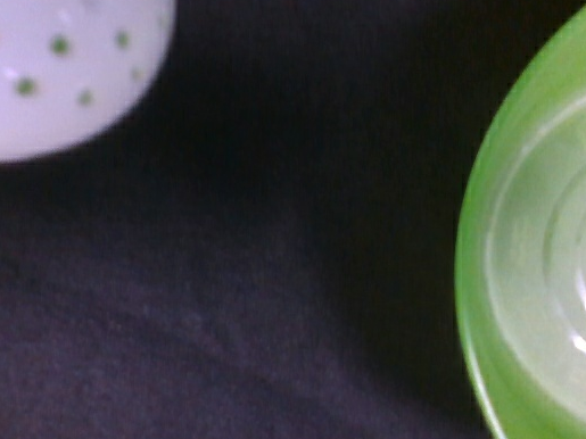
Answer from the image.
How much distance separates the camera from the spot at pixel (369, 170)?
16.3 cm

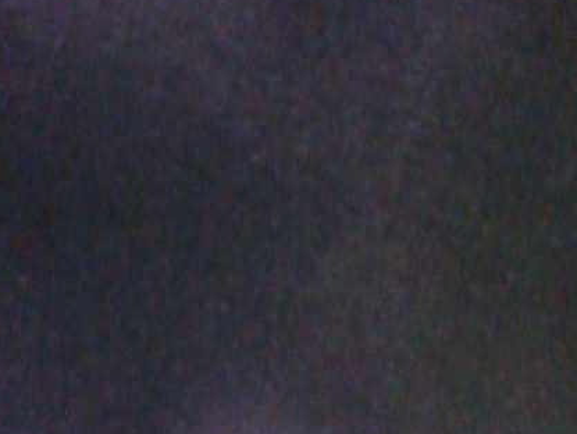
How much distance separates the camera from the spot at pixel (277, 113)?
9.6 cm

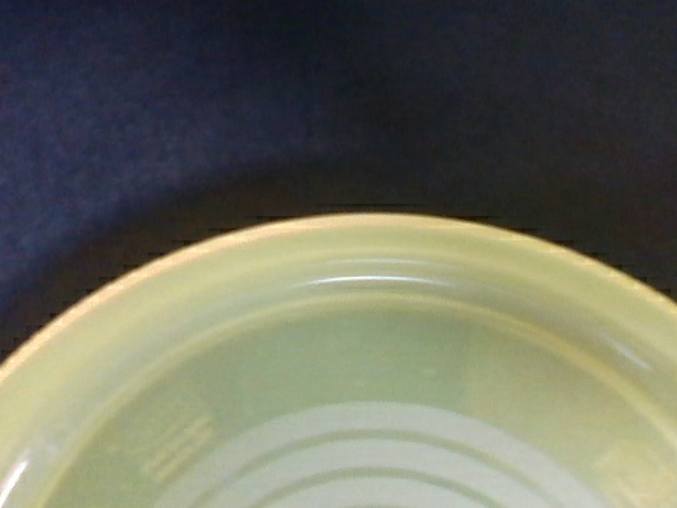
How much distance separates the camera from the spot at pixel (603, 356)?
17.2 cm

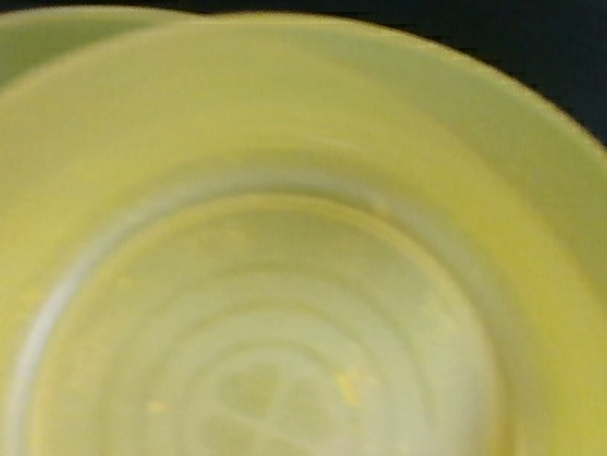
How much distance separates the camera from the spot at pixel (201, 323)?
16.2 cm

